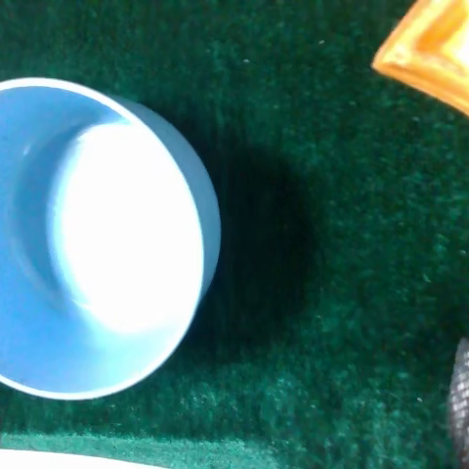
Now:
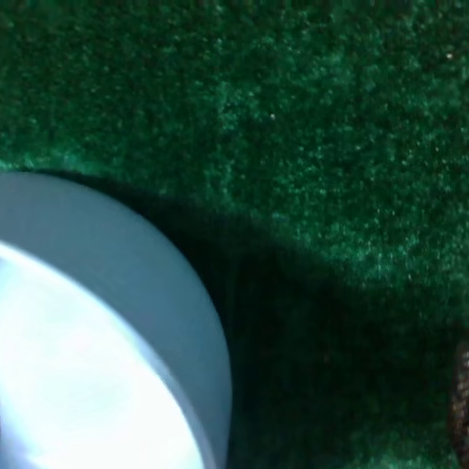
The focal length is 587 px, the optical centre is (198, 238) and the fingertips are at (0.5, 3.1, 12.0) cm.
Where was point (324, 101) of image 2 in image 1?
[275, 51]
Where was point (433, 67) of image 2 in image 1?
[336, 29]
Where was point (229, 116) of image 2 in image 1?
[220, 62]
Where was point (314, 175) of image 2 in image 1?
[271, 96]
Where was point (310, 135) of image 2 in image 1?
[267, 71]
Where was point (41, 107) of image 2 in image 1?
[110, 59]
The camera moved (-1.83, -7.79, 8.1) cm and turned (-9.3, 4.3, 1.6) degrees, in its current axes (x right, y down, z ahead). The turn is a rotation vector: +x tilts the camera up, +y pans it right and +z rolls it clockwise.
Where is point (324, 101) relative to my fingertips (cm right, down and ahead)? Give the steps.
Same point in image 1: (275, 51)
Lens distortion: small
Without the rotation = (275, 51) rotated by (9.3, -4.3, -1.6) degrees = (227, -61)
Parallax in y = -61 − 101 = -162 px
Pixels from centre = -61 − 238 = -299 px
Depth = (focal length × move down − pixels from centre × move ahead) / parallax = (587 × (-7.79) − (-299) × 8.1) / (-162) = (-4572.73 − (-2421.9)) / (-162) = -2150.83 / (-162) = 13.3 cm
Right of the camera = (x − centre x) × depth / focal length = (324 − 198) × 13.3 / 587 = 2.9 cm
Down from the camera = (y − centre y) × depth / focal length = (101 − 238) × 13.3 / 587 = -3.1 cm
Offset = (right, down, depth) − fingertips = (2.9, -3.1, 13.3) − (0.5, 3.1, 12.0) = (2.4, -6.2, 1.3) cm
If I closed now, would that point be between the fingertips? no
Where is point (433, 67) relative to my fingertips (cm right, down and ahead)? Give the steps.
Same point in image 1: (336, 29)
Lens distortion: small
Without the rotation = (336, 29) rotated by (9.3, -4.3, -1.6) degrees = (291, -85)
Parallax in y = -85 − 67 = -152 px
Pixels from centre = -85 − 238 = -323 px
Depth = (focal length × move down − pixels from centre × move ahead) / parallax = (587 × (-7.79) − (-323) × 8.1) / (-152) = (-4572.73 − (-2616.3)) / (-152) = -1956.43 / (-152) = 12.9 cm
Right of the camera = (x − centre x) × depth / focal length = (433 − 198) × 12.9 / 587 = 5.2 cm
Down from the camera = (y − centre y) × depth / focal length = (67 − 238) × 12.9 / 587 = -3.8 cm
Offset = (right, down, depth) − fingertips = (5.2, -3.8, 12.9) − (0.5, 3.1, 12.0) = (4.7, -6.9, 0.9) cm
If I closed now, would that point be between the fingertips? no
